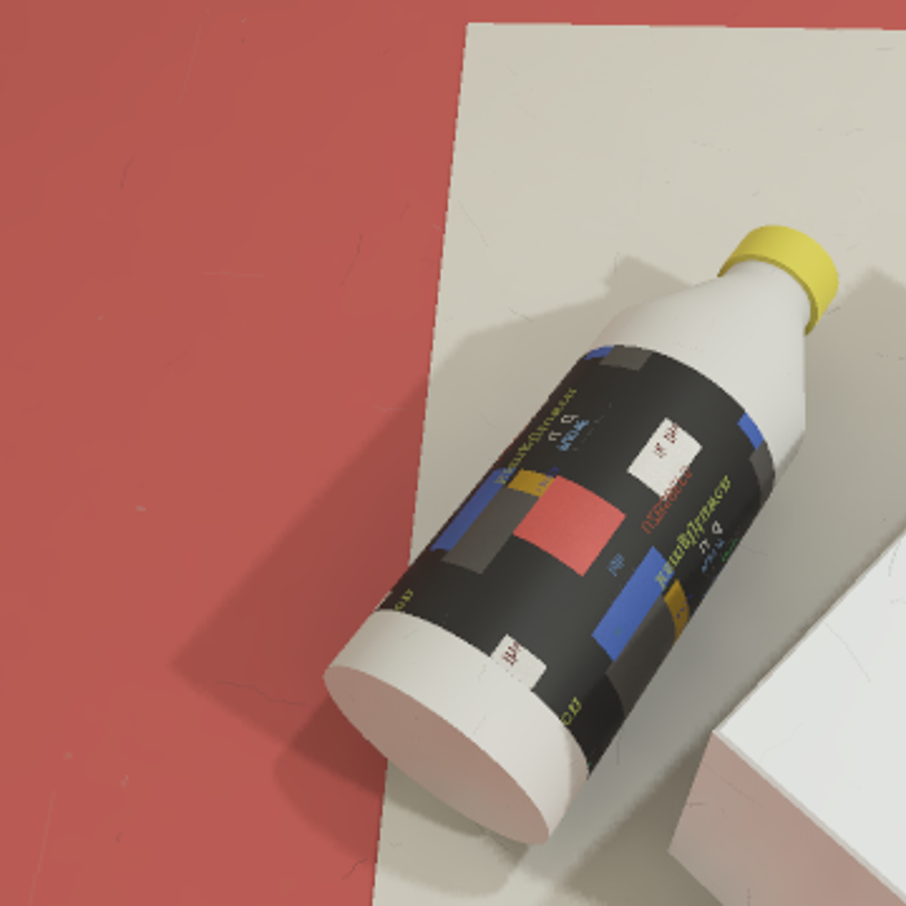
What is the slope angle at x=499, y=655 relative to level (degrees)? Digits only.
12
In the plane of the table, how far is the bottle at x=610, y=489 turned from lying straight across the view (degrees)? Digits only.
54
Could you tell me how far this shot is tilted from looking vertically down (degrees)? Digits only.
35
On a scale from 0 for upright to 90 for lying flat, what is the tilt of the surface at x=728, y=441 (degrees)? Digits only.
51
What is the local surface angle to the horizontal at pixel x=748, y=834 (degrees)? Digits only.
90
